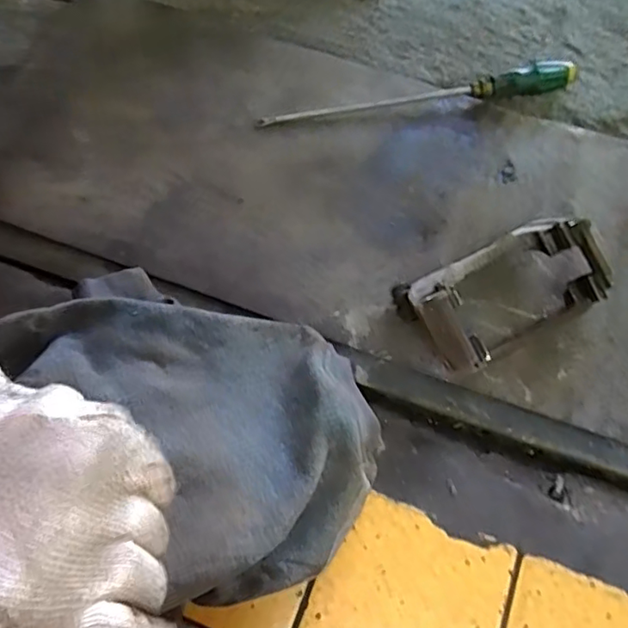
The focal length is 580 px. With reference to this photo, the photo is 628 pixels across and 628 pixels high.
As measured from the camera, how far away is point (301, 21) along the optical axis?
2.502 ft

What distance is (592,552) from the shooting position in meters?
0.484

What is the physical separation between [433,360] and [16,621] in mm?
445

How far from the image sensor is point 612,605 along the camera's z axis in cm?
46.5

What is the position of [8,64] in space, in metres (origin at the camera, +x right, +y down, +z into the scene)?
(-0.384, -0.313, 0.725)

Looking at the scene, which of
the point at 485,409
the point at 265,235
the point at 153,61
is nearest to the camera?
the point at 485,409

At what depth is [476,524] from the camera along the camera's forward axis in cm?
49.5

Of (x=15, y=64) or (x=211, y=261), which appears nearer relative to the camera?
(x=211, y=261)

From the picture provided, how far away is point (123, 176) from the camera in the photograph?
653mm

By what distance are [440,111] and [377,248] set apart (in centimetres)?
20.4

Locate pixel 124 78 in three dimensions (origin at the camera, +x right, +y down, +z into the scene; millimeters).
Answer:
(-232, -288, 707)

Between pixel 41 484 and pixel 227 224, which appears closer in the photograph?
pixel 41 484

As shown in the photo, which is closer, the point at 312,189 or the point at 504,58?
the point at 312,189

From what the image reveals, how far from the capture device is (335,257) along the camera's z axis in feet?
2.026

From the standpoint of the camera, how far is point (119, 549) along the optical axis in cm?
22.0

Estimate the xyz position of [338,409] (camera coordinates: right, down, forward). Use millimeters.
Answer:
(19, 74, 450)

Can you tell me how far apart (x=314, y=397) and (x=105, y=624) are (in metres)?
0.275

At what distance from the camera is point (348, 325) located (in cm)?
59.2

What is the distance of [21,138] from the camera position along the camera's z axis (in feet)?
2.185

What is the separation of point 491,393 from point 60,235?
19.04 inches

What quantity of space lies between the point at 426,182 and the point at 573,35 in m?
0.299

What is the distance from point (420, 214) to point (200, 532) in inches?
15.87

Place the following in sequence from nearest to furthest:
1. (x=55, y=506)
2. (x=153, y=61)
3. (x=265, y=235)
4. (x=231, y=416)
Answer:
1. (x=55, y=506)
2. (x=231, y=416)
3. (x=265, y=235)
4. (x=153, y=61)
